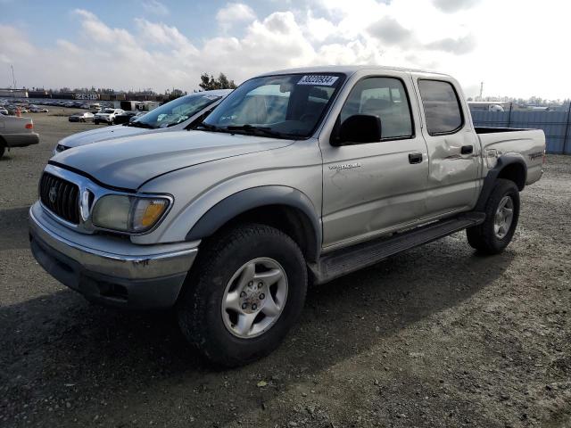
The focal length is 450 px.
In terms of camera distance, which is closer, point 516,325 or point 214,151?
point 214,151

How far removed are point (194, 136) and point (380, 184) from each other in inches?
56.8

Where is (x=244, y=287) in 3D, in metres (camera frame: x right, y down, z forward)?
(-0.25, 0.45, 2.73)

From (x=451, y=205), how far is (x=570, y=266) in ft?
5.44

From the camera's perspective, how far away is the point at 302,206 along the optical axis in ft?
9.57

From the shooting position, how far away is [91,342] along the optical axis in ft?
10.1

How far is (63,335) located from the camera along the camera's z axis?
318 cm

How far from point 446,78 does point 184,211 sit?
330 centimetres

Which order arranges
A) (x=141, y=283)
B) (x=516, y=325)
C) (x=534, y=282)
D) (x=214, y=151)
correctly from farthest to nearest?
(x=534, y=282), (x=516, y=325), (x=214, y=151), (x=141, y=283)

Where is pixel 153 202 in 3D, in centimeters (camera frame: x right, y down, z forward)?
(-70, -6, 237)

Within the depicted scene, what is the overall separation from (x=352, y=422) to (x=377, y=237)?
164 centimetres

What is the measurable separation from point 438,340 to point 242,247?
1676mm

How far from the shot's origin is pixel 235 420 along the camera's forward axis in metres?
2.38

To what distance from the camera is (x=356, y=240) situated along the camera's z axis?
3469 mm

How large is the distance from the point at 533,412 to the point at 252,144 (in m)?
2.28

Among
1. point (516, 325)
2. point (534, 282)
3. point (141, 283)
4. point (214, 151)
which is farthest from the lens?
point (534, 282)

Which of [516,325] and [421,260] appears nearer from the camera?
[516,325]

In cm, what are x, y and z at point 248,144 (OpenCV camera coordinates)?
(-24, -46, 297)

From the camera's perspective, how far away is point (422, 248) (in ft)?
18.1

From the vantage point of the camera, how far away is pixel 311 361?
116 inches

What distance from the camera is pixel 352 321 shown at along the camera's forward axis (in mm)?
3516

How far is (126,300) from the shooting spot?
2.36 metres
